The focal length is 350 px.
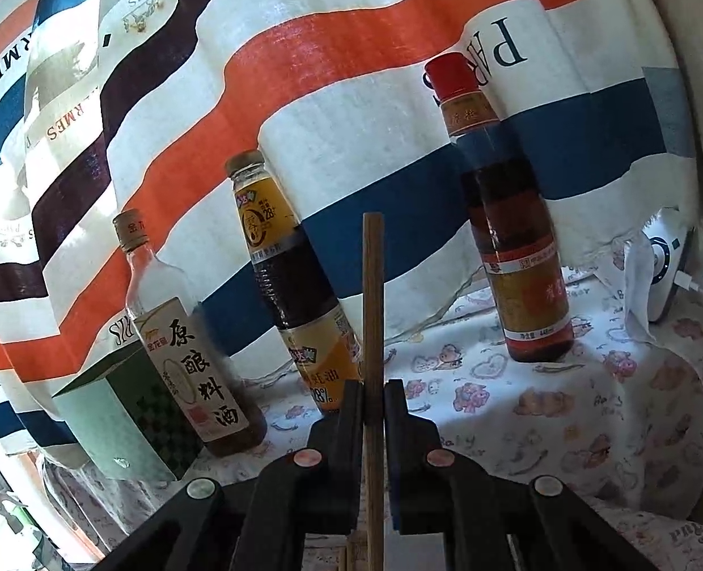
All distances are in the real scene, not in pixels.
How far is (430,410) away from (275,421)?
0.560ft

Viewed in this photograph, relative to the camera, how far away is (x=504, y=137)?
0.223 metres

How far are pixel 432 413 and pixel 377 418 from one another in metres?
0.169

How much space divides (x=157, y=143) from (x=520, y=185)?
32.2 centimetres

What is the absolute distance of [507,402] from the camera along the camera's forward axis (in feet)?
0.758

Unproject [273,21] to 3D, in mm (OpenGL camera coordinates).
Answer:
(-60, 193, -196)

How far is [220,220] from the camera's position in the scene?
307mm

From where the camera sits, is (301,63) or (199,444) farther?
(199,444)

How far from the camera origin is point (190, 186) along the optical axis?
11.62 inches

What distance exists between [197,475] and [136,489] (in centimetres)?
16.0

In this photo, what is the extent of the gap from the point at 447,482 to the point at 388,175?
0.205m

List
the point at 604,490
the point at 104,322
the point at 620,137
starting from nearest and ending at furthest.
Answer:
the point at 620,137, the point at 604,490, the point at 104,322

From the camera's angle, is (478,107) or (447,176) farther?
(447,176)

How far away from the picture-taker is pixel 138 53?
250 millimetres

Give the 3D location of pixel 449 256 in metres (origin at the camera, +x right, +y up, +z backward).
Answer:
(0.075, 0.023, -0.261)

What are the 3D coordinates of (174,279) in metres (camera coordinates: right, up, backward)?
(-0.160, 0.006, -0.286)

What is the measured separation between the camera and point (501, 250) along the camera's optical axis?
0.794ft

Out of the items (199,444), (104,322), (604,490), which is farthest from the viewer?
(104,322)

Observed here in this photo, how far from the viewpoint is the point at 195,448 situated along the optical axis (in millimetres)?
330

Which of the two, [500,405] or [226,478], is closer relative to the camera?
[500,405]

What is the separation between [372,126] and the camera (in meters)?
0.227

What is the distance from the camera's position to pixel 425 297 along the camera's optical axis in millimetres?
250

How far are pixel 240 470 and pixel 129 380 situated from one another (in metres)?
0.141
